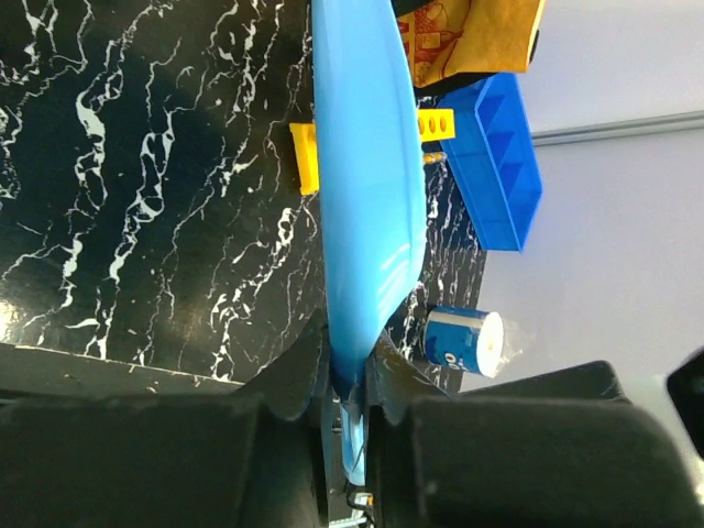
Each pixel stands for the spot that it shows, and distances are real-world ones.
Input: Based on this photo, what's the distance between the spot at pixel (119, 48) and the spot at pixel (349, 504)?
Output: 60.1 cm
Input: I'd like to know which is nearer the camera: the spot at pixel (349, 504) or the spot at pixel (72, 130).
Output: The spot at pixel (72, 130)
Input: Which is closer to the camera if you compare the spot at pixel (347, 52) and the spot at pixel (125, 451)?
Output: The spot at pixel (125, 451)
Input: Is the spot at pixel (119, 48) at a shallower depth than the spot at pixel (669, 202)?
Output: Yes
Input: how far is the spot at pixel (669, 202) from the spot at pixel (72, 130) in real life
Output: 99.1 cm
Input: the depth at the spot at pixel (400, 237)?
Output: 10.3 cm
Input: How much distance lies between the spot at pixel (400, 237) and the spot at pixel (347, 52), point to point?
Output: 4.4 cm
